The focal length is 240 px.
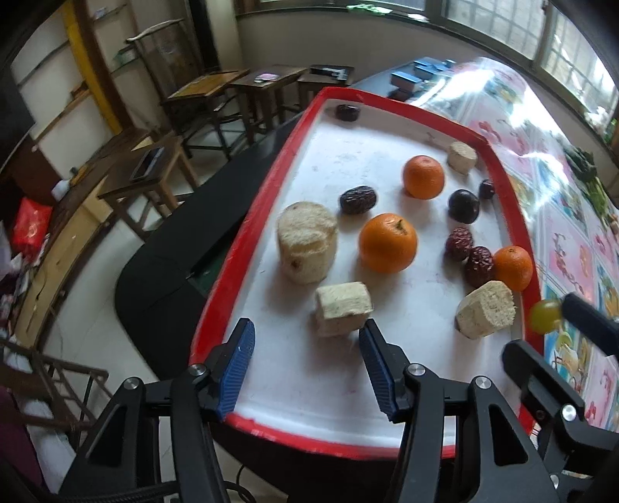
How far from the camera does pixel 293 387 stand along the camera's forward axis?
115 millimetres

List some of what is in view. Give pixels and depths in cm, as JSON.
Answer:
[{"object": "big cane stump", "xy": [308, 242], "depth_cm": 12.0}, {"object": "tray", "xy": [217, 298], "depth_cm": 11.0}, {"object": "dark plum", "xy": [463, 206], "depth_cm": 15.3}, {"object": "small cane block", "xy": [342, 310], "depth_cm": 10.6}, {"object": "dark date", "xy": [358, 199], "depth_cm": 15.2}]

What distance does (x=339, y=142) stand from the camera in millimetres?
203

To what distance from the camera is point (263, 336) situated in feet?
0.416

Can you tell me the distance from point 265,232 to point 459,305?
0.441 ft

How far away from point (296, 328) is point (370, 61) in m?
1.519

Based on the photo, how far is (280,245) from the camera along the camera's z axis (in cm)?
12.4

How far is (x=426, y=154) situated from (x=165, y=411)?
27.4 cm

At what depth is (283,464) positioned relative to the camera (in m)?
0.100

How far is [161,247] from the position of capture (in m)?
0.165

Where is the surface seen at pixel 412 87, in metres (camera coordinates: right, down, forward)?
(0.150, -0.248, 0.247)

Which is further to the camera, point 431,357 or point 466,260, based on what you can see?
point 466,260

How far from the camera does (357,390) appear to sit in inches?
4.45

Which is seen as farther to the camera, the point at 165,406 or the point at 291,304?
the point at 291,304

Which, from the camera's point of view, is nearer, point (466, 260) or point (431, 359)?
point (431, 359)

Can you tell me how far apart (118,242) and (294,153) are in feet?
4.723

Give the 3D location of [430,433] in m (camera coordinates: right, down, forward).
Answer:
(0.034, 0.047, 0.046)

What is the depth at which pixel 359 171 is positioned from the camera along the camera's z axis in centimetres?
18.5
